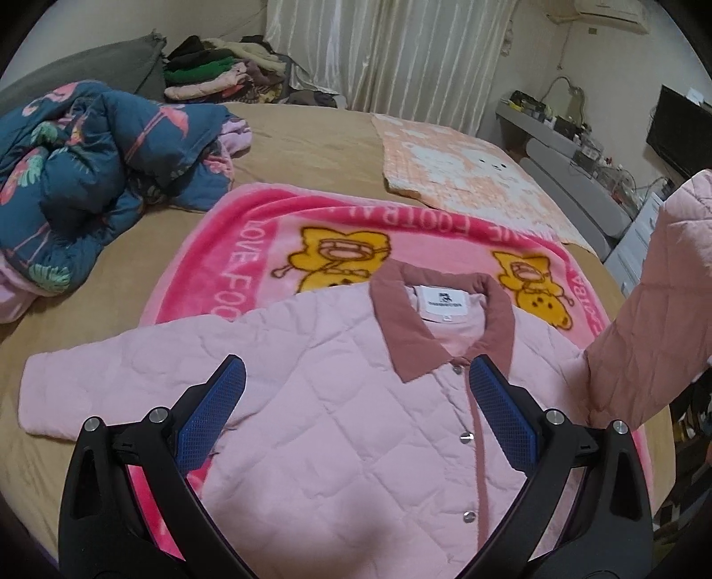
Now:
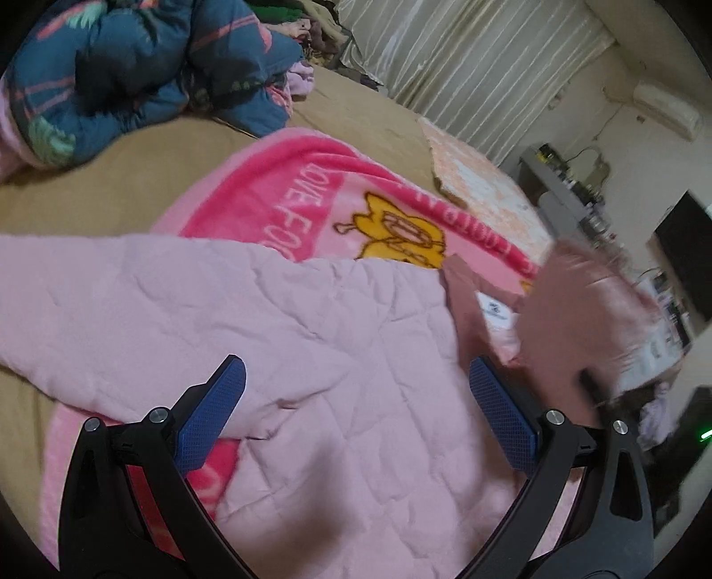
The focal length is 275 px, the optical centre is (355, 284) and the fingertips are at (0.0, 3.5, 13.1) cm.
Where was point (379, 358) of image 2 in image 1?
[300, 382]
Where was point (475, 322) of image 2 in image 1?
[407, 323]
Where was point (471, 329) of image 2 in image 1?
[402, 331]
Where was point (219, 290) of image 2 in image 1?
[177, 358]
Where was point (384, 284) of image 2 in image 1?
[305, 316]
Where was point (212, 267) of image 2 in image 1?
[172, 342]
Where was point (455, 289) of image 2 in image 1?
[381, 297]
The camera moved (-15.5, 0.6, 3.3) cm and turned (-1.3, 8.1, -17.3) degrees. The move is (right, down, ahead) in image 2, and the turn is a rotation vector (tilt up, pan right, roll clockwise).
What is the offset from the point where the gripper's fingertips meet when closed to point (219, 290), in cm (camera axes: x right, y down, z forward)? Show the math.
Same point in image 1: (177, 358)
Lens distortion: too large to triangulate
Depth ≈ 20.9 cm
Right of the camera ≈ -11.3 cm
Down from the camera ≈ 0.5 cm
Offset = (right, down, depth) - fingertips = (-11.3, 0.5, 20.9) - (0.0, 3.5, 13.1) = (-11.3, -3.0, 7.8) cm
Between the fingers? no
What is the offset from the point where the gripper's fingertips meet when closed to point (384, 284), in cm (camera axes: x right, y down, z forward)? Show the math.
Same point in image 1: (305, 316)
Lens distortion: small
Corrected for the turn = (305, 316) rotated by (1.3, -8.1, 17.3) degrees = (257, 288)
Disparity in x = 257 - 384 = -127 px
Pixels from centre = 257 - 355 = -98 px
Depth = (focal length × move right - pixels from centre × move ahead) / disparity = (275 × (-15.5) - (-98) × 3.3) / (-127) = (-4262.5 - (-323.4)) / (-127) = -3939.1 / (-127) = 31.0 cm
Right of the camera = (x - centre x) × depth / focal length = (384 - 355) × 31.0 / 275 = 3.3 cm
Down from the camera = (y - centre y) × depth / focal length = (284 - 284) × 31.0 / 275 = 0.0 cm
Offset = (right, down, depth) - fingertips = (3.3, 0.0, 31.0) - (0.0, 3.5, 13.1) = (3.3, -3.5, 17.9) cm
Between the fingers? no
